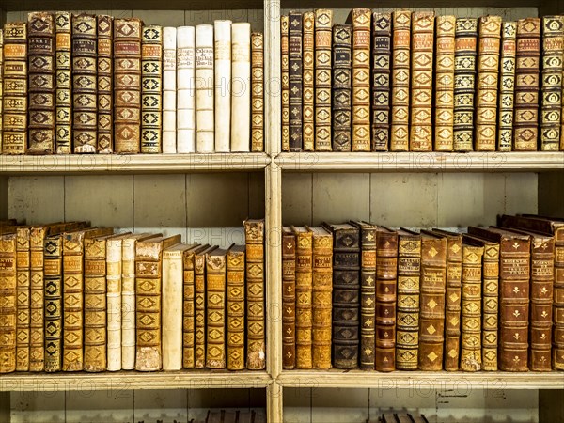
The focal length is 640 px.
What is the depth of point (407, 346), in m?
1.056
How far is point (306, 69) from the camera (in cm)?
104.5
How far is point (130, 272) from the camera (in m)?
1.054
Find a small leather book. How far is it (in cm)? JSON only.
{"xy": [346, 295], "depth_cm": 105.8}
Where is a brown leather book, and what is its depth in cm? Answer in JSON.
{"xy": [255, 294], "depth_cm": 105.0}
